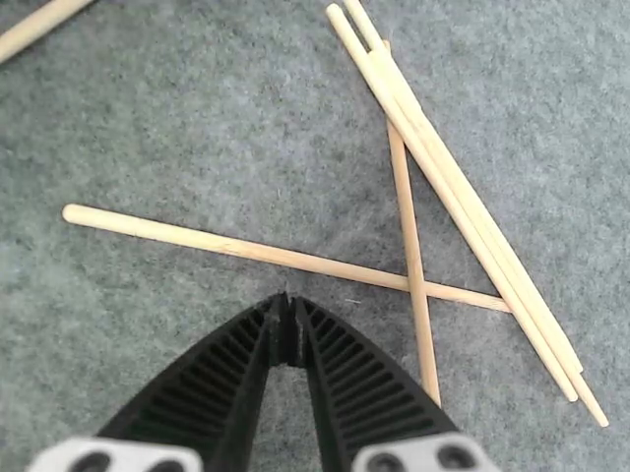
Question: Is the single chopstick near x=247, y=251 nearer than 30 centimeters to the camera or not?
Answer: Yes.

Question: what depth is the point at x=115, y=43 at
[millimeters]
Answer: 147

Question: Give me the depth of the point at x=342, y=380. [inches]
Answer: 3.9

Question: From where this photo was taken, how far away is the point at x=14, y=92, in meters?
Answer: 0.133

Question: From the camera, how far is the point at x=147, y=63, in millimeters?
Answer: 151

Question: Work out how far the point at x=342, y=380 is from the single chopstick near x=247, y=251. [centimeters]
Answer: 6.6

